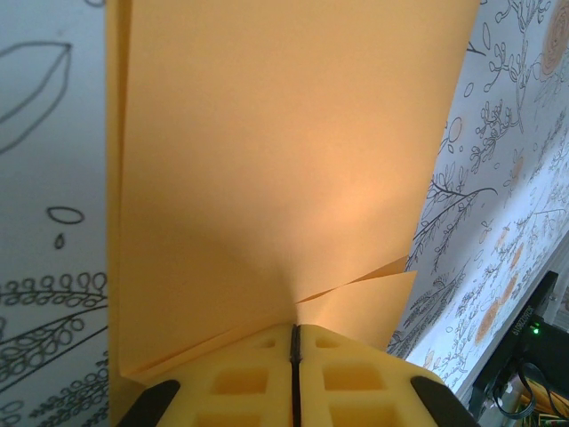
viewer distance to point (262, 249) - 7.6 cm
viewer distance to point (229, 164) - 6.3 cm
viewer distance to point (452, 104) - 11.4 cm
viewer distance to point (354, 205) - 9.5 cm
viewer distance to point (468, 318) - 22.3 cm
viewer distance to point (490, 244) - 20.2 cm
